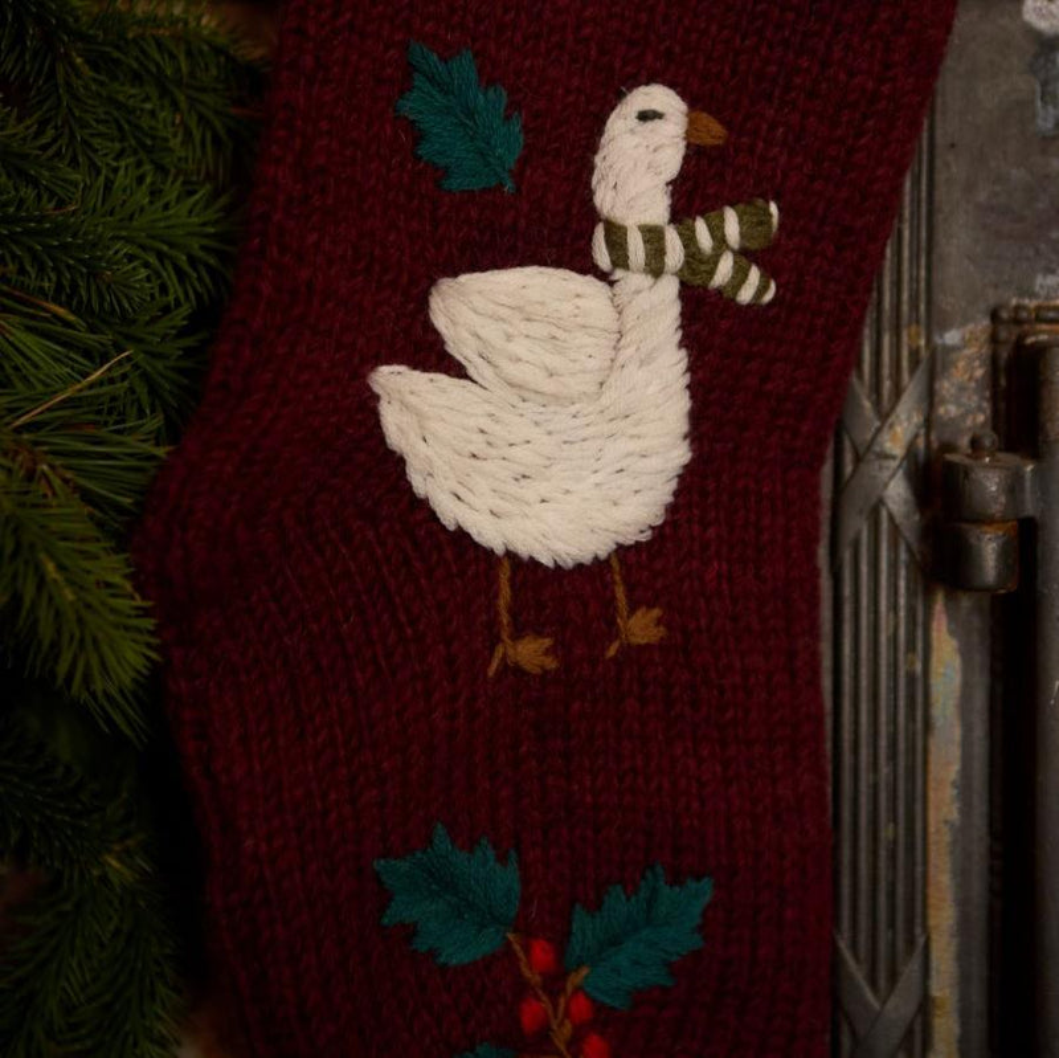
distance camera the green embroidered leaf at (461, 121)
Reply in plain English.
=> The estimated depth of the green embroidered leaf at (461, 121) from the camera is 396 mm.
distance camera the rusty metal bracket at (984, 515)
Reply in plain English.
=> The estimated depth of the rusty metal bracket at (984, 515) from the camera is 433 mm.
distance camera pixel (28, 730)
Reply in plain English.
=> The estimated depth of pixel (28, 730) from the camera is 414 mm.
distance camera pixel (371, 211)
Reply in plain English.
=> The estimated depth of pixel (371, 211) from the camera is 394 mm.
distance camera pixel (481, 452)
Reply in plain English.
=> The estimated depth of pixel (481, 452) from the camera is 400 mm.
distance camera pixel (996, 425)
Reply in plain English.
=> The estimated depth of pixel (996, 425) from the camera is 455 mm.
